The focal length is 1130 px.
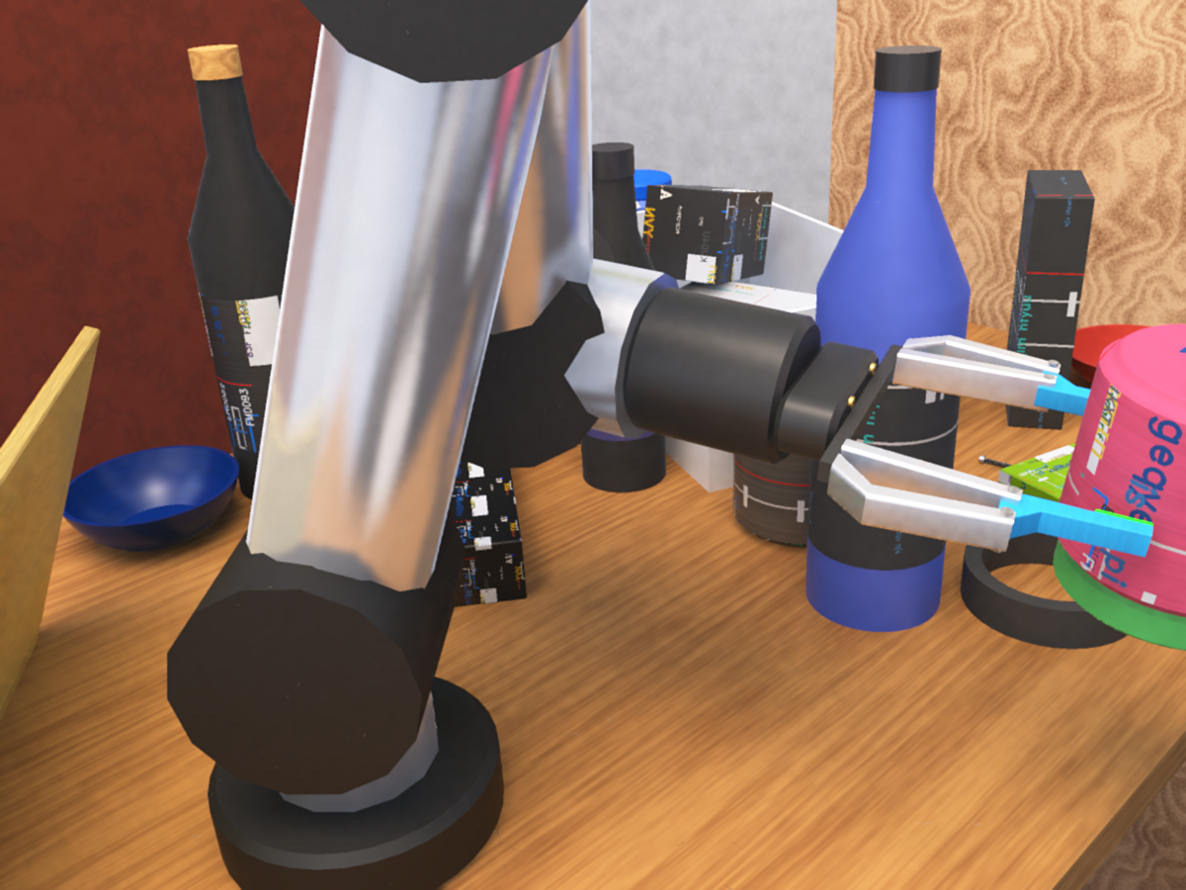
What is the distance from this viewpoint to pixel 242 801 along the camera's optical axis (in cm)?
47.7

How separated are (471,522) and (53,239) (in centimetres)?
65.0

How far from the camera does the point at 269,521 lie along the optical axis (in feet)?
1.378

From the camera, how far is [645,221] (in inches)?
35.16

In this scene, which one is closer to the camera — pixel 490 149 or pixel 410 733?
pixel 490 149

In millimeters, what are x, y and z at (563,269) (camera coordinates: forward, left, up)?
(452, 12, 71)

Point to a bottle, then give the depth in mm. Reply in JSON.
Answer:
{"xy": [878, 308], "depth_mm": 543}

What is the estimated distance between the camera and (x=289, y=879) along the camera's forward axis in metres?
0.451

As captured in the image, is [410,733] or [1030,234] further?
[1030,234]

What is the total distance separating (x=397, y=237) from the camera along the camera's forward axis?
36.0 cm

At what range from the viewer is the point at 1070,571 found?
16.99 inches

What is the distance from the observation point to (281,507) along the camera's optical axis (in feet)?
1.353

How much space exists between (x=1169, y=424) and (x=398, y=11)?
277 millimetres

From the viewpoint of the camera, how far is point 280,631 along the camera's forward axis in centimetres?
41.0

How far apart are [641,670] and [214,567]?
29.6cm

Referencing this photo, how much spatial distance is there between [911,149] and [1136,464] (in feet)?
0.678

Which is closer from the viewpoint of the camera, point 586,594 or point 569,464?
point 586,594

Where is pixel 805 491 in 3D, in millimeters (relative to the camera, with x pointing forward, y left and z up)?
(682, -129, -28)

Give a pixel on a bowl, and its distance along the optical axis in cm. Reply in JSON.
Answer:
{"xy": [151, 496], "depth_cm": 79.3}
